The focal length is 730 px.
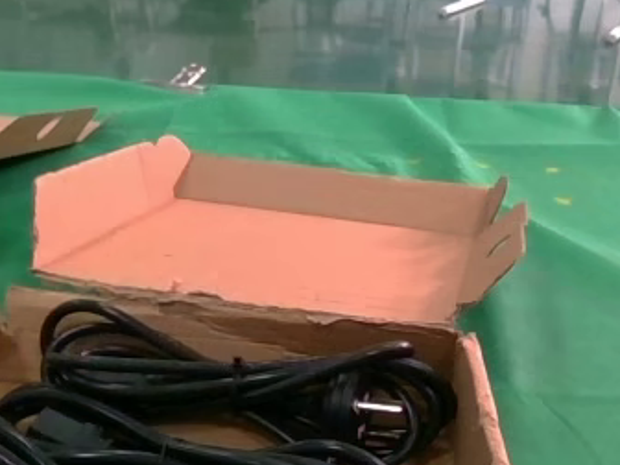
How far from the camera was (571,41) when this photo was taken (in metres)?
3.180

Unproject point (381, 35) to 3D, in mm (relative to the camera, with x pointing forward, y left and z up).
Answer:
(3238, -318, 872)

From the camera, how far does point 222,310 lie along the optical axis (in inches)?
14.55

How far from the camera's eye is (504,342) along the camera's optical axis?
16.91 inches

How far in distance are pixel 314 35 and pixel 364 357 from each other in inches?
119.80

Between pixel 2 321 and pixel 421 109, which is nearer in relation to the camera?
pixel 2 321

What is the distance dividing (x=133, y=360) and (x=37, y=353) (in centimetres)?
6.2

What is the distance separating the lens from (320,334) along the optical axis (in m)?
0.365

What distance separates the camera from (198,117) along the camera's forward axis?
2.533 feet

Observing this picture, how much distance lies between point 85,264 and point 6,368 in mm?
108

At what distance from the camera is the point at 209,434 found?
0.351m

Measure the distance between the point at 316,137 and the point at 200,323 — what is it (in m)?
0.382

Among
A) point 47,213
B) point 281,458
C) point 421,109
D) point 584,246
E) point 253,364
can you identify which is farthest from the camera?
point 421,109

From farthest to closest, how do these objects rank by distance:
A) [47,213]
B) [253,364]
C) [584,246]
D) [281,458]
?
[584,246] → [47,213] → [253,364] → [281,458]

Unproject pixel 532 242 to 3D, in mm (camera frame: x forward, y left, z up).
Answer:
(533, -166, -8)

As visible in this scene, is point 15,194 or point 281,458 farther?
point 15,194

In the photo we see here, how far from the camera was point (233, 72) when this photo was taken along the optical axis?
2825 mm

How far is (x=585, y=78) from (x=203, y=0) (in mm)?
1905

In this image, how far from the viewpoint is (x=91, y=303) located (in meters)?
0.366

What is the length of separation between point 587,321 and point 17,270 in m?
0.373

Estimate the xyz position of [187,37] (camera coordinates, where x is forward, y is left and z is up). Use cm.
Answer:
(321.6, 53.4, 85.0)

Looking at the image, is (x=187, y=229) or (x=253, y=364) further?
(x=187, y=229)

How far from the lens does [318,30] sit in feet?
10.792
